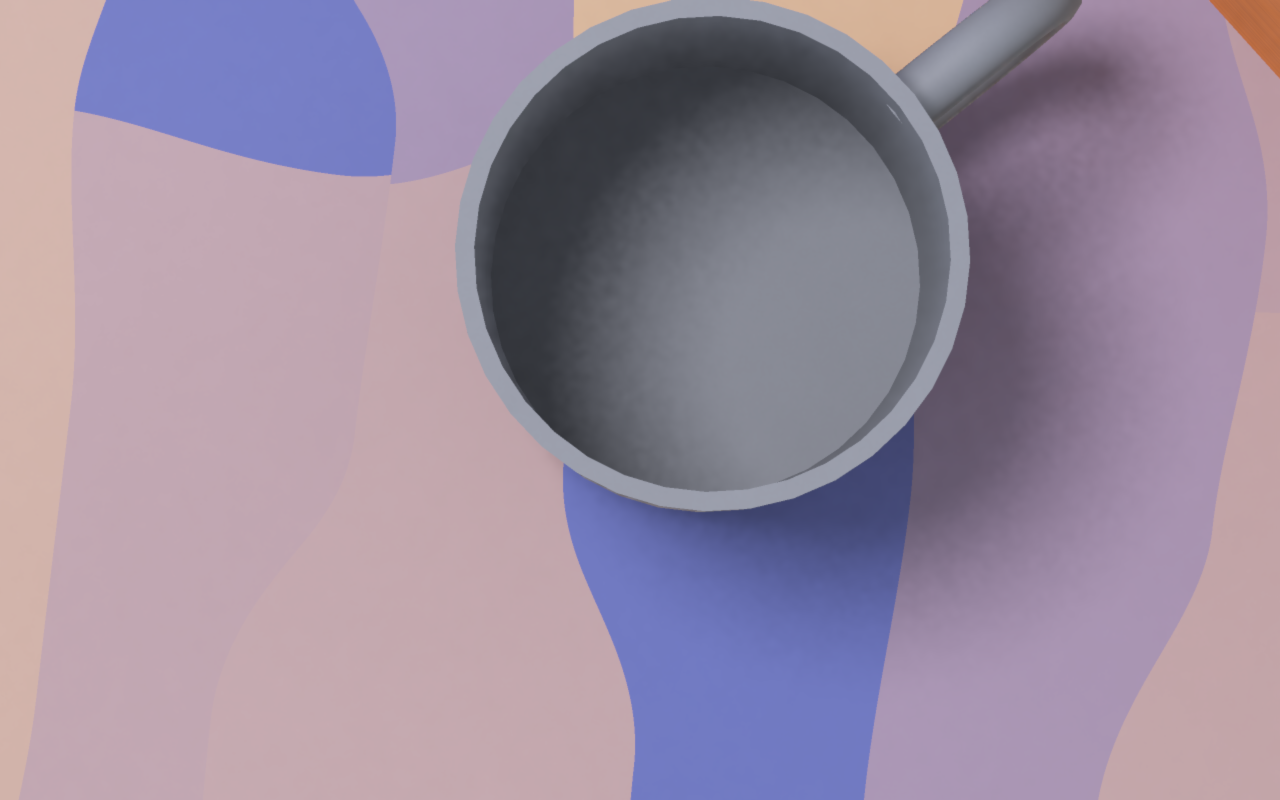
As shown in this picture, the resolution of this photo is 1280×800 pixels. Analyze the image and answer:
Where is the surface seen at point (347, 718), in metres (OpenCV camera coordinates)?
(-0.051, 0.055, 0.730)

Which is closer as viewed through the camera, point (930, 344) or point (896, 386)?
point (930, 344)

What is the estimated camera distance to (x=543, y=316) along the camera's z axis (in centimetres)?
72.8

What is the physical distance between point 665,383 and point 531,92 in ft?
0.29

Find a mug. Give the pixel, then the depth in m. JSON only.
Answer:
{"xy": [726, 244], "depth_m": 0.728}

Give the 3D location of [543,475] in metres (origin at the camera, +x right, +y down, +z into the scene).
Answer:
(-0.017, 0.013, 0.731)

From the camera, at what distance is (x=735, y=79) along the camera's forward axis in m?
0.73

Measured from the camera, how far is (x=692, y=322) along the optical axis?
2.388 feet

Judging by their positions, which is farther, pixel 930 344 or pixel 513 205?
pixel 513 205

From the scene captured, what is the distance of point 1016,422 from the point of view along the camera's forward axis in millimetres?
731

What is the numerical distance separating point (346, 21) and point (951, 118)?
108mm

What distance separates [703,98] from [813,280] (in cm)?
3.7

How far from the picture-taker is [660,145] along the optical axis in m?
0.73

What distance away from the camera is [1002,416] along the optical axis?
0.73 metres

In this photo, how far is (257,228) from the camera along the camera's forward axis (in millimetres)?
732

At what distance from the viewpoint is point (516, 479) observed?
73.1 cm

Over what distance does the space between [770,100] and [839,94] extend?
27 mm
